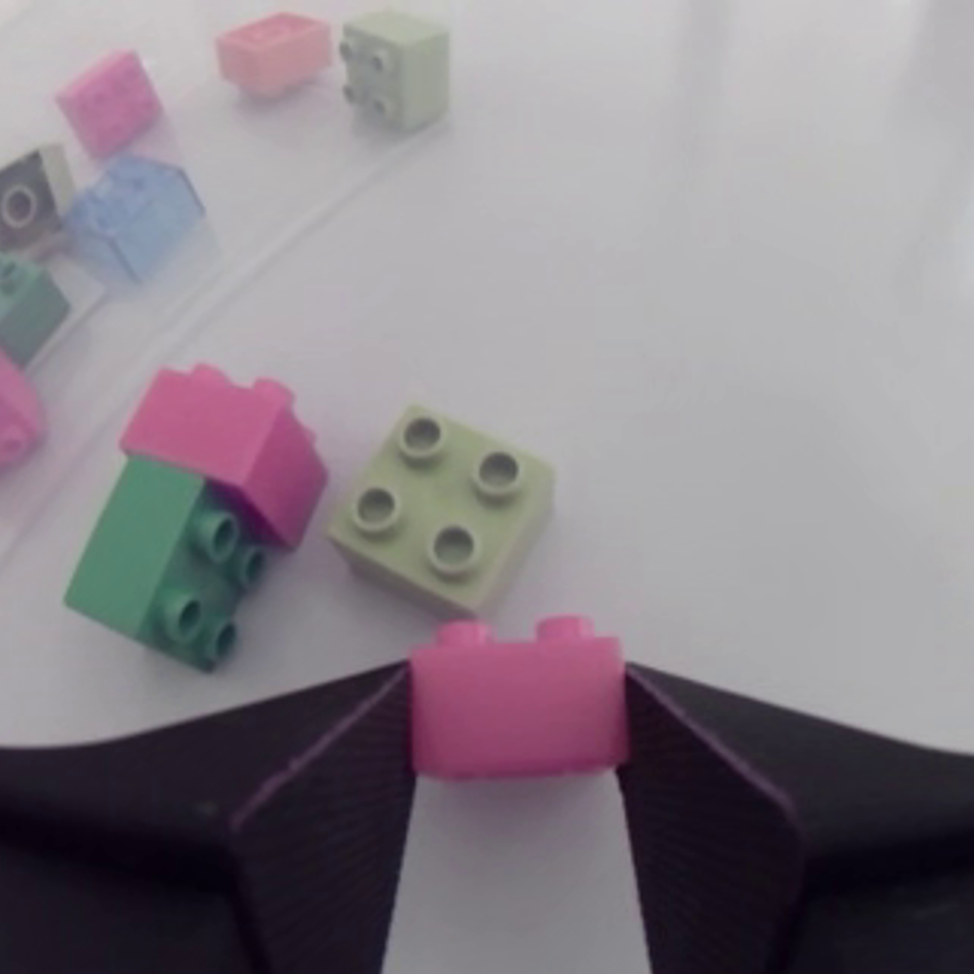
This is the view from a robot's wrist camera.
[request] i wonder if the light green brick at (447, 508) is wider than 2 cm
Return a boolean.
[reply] true
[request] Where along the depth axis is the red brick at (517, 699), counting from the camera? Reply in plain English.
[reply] The distance between the lens and the red brick at (517, 699) is 9.5 cm.
